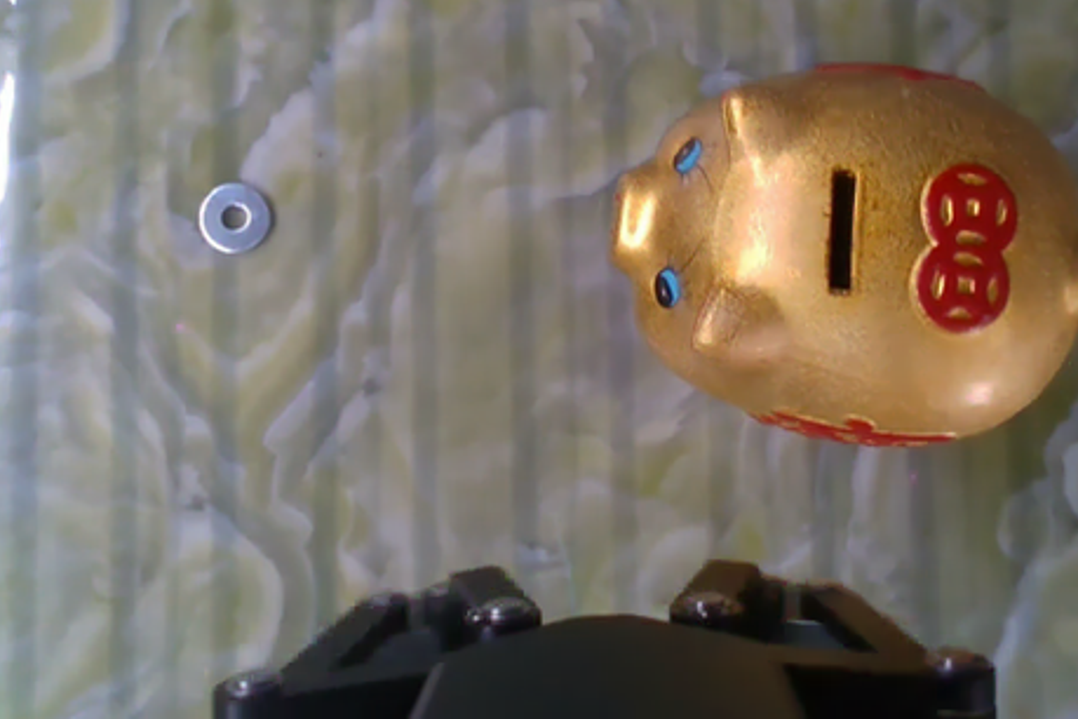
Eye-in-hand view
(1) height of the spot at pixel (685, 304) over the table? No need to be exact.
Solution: It's 88 mm up.
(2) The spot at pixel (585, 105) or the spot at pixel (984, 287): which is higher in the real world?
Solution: The spot at pixel (984, 287) is higher.
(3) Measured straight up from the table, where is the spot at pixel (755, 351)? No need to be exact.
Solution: It's 110 mm up.
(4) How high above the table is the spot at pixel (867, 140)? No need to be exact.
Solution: It's 116 mm up.
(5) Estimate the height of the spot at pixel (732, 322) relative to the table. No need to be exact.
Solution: Its height is 111 mm.
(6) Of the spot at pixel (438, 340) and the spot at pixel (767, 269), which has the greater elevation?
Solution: It's the spot at pixel (767, 269).
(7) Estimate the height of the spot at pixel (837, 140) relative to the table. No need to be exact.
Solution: Its height is 116 mm.
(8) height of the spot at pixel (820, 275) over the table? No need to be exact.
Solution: It's 119 mm up.
